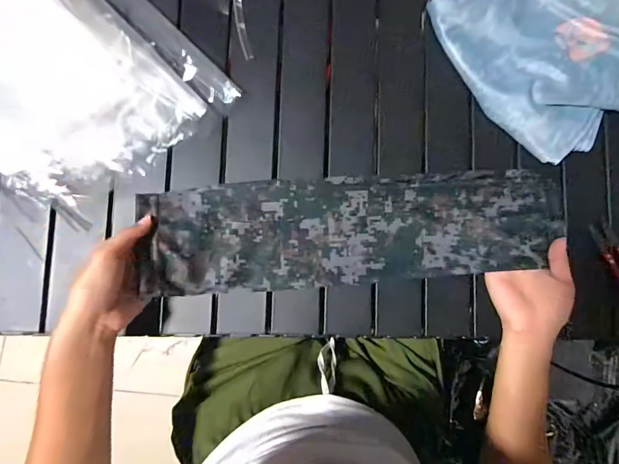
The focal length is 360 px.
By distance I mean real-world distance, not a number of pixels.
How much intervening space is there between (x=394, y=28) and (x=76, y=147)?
0.389 meters

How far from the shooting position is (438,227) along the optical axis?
15.70 inches

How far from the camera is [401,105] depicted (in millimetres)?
422

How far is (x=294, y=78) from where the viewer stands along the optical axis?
1.392ft

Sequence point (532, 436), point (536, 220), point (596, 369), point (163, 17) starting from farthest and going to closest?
point (596, 369) > point (163, 17) > point (536, 220) > point (532, 436)

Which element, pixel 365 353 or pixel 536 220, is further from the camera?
pixel 365 353

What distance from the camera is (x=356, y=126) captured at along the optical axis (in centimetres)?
41.9

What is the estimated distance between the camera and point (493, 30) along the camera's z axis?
0.405m

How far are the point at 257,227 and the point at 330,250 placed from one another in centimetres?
8.6

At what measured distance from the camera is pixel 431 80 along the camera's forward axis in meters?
0.432

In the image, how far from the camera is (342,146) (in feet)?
1.360

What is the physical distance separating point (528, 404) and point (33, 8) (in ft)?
2.208

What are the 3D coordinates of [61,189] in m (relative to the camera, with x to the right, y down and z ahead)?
(-0.262, -0.045, 0.407)

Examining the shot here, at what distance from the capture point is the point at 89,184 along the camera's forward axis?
15.78 inches

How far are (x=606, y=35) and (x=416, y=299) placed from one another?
0.396 meters

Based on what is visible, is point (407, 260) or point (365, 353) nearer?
point (407, 260)

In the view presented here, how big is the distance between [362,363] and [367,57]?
385 millimetres

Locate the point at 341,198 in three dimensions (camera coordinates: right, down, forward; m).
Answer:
(0.038, -0.038, 0.402)

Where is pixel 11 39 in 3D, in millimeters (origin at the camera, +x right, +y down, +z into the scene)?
(-317, -207, 415)

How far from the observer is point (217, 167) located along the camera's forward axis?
0.416m

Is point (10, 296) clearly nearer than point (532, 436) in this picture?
No

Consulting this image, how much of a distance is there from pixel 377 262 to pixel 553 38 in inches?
13.62

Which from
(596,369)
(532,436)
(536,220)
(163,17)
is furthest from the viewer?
(596,369)
